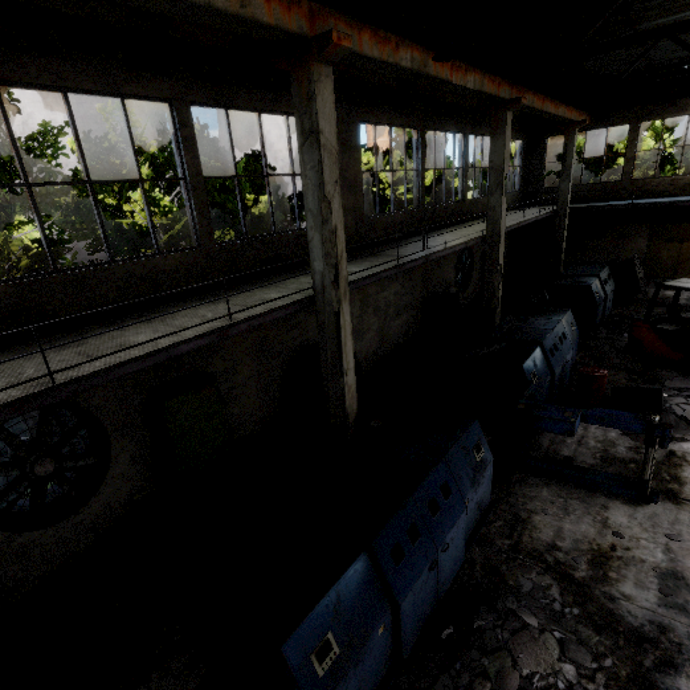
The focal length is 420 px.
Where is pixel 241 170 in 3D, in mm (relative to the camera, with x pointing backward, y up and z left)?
(-25857, 10416, 6269)

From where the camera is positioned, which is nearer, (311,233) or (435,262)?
(311,233)

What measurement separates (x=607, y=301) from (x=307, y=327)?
509 inches

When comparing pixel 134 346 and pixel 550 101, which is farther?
pixel 550 101

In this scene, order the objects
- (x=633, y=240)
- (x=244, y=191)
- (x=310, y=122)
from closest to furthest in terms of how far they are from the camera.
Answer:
1. (x=310, y=122)
2. (x=244, y=191)
3. (x=633, y=240)

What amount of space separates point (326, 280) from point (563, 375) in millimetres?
7915

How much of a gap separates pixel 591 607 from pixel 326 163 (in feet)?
25.1

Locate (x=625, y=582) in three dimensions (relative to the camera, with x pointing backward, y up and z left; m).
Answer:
(-6.30, -3.52, -4.13)

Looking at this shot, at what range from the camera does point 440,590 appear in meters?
6.07

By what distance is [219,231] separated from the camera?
19354 millimetres

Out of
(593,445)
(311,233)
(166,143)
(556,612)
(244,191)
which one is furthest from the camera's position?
(244,191)

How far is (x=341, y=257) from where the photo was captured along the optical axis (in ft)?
24.9

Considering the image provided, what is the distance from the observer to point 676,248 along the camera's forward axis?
23.0m

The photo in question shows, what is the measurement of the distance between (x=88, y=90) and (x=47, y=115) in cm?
7432

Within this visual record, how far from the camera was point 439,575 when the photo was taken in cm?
593

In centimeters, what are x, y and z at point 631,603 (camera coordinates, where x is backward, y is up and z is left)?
(-597, -364, -400)

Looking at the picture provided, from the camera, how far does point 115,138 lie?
57.3 ft

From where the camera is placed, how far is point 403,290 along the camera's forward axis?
624 inches

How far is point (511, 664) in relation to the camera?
491 centimetres

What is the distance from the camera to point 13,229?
11.9 meters

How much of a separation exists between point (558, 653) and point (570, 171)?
71.6ft

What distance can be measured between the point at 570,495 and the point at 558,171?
23.6 metres

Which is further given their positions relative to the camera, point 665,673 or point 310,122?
point 310,122
